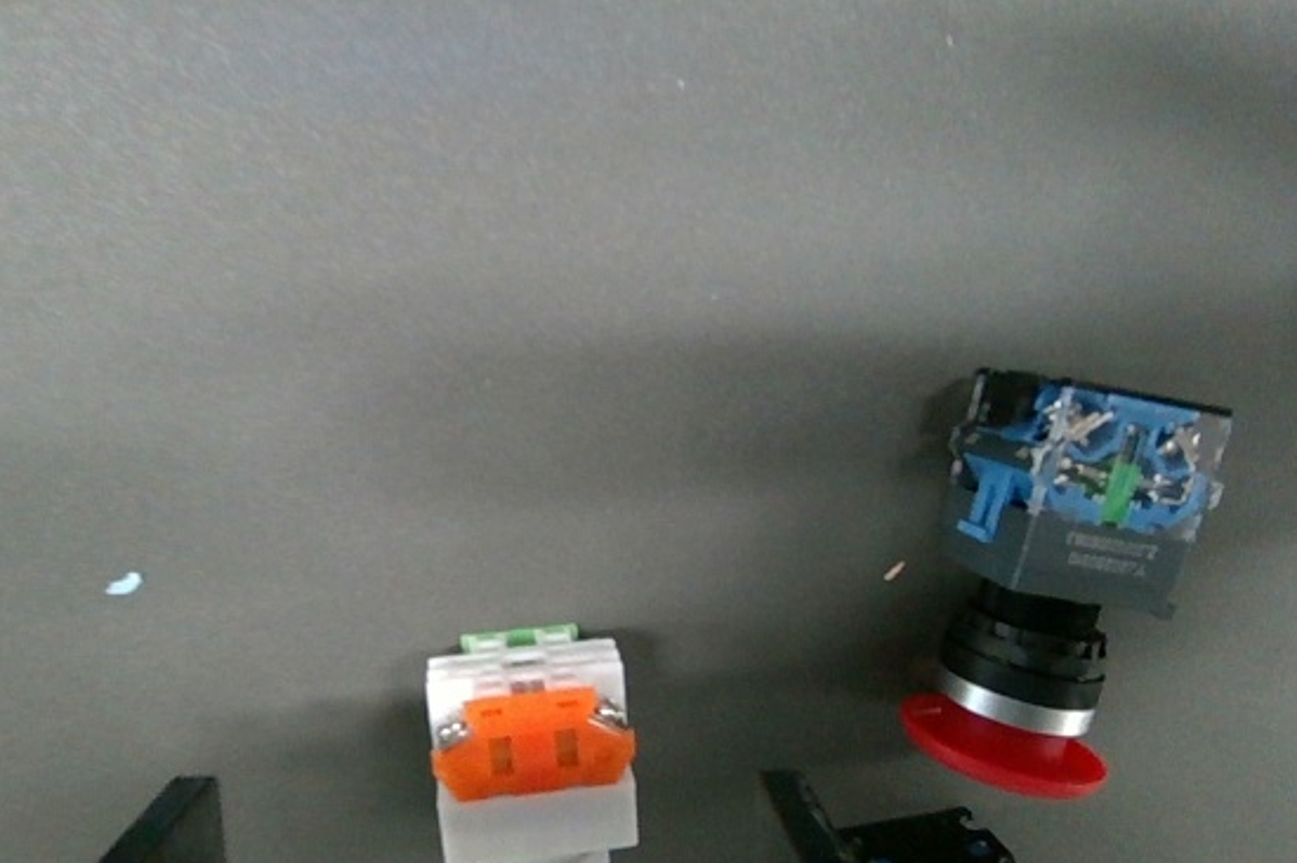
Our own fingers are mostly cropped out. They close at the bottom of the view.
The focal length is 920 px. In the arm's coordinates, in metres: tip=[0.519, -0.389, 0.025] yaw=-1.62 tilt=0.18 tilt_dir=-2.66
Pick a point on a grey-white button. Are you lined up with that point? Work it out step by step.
Grey-white button: at (531, 798)
Going straight down, the gripper lands at: (491, 823)
Offset right in the picture ≈ 0.008 m
Offset up in the picture ≈ 0.004 m
Picture right, in the arm's axes = (cos(yaw), sin(yaw)) = (cos(-1.62), sin(-1.62)) = (-0.049, -0.999)
Picture up, in the arm's axes = (-sin(yaw), cos(yaw)) = (0.999, -0.049)
Move = offset right · picture right + offset up · picture up = 0.008 · (-0.049, -0.999) + 0.004 · (0.999, -0.049) = (0.004, -0.008) m
Target = tip + move = (0.519, -0.389) + (0.004, -0.008) = (0.523, -0.397) m
Length of the move = √(0.004² + (-0.008)²) = 0.009 m
Lined up (within 0.02 m)? 0.009 < 0.02, so yes
